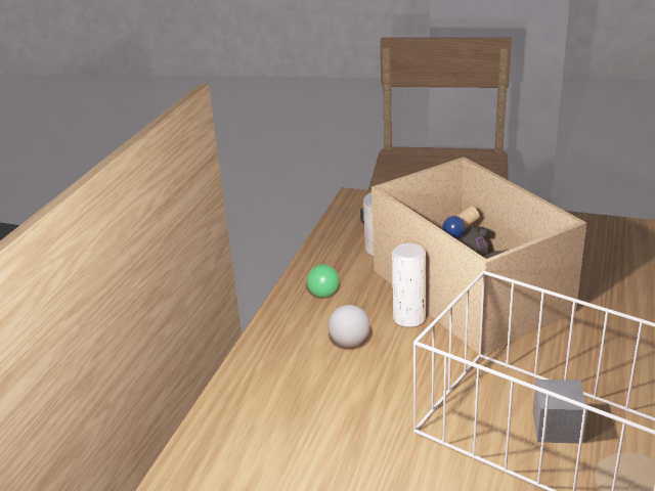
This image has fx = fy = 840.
Relative to the camera, the block at 559,411 sits at a depth of 3.6 feet.
The segment joining the surface at 350,225 and the can at 408,284 has a length of 1.2 feet.
The distance separating the block at 559,411 and the ball at 349,325 is roughly 1.1 feet.
The distance between the lens and the ball at 349,325 is 4.3 feet.
The camera sees the can at 408,284 at a depth of 4.4 feet.
Measured from the camera, the surface at 447,254 is 4.3 feet away.
